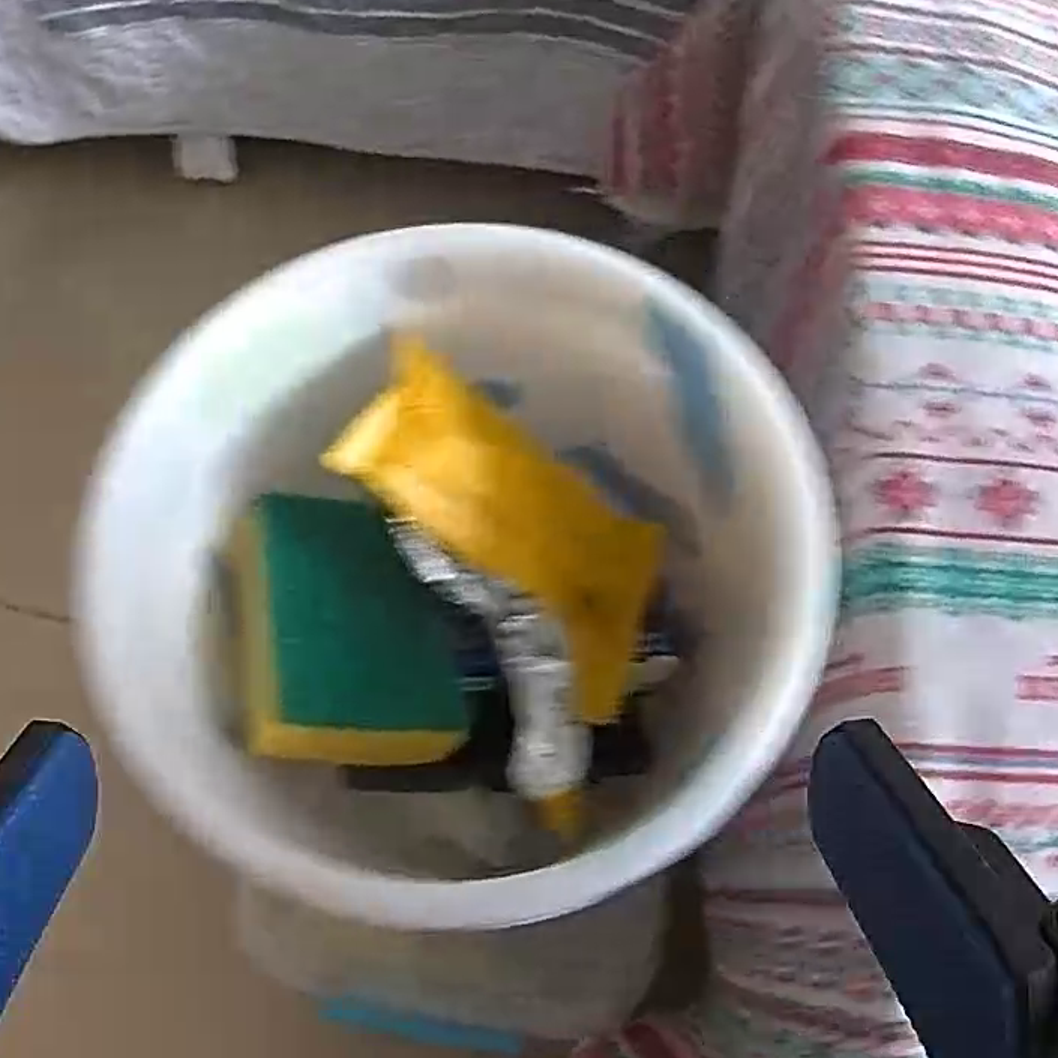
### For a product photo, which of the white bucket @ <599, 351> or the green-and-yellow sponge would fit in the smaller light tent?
the green-and-yellow sponge

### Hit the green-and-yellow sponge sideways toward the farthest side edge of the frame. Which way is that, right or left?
right

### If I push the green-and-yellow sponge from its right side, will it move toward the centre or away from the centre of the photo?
away from the centre

